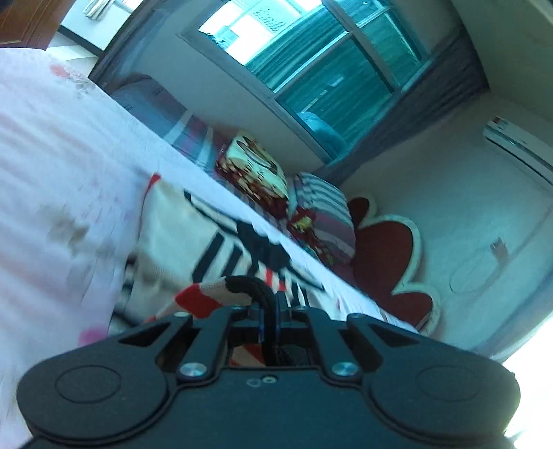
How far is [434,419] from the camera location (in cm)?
3.7

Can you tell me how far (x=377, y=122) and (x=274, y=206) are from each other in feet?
3.880

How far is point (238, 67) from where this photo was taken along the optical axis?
1.479 m

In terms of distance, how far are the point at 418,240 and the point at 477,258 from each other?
1.504 ft

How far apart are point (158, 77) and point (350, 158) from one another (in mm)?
1601

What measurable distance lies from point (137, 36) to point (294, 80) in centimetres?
115.9

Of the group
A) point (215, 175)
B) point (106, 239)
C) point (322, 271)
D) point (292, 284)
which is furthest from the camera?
point (215, 175)

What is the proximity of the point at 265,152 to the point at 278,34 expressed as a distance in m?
0.966

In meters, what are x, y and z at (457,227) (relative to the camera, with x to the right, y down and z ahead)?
(1.296, -0.054, 1.415)

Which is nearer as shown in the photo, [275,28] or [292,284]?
[292,284]

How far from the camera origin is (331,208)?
1.660 meters

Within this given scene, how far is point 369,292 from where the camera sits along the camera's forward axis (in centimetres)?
164.8

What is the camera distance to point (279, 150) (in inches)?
74.77

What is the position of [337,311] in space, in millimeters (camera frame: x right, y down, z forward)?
(154, 172, 547)

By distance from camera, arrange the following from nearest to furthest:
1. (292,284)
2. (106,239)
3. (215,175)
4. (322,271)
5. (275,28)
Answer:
(106,239)
(292,284)
(322,271)
(215,175)
(275,28)

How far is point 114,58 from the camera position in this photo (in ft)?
3.653

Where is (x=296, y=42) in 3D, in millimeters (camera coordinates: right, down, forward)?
(204, -1467, 1533)

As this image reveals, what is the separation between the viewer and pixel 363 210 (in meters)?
2.075

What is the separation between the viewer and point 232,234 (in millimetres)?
421

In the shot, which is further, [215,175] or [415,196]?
[415,196]

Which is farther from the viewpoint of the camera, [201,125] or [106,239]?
[201,125]

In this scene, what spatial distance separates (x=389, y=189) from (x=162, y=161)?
2061 mm

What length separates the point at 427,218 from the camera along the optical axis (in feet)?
5.383
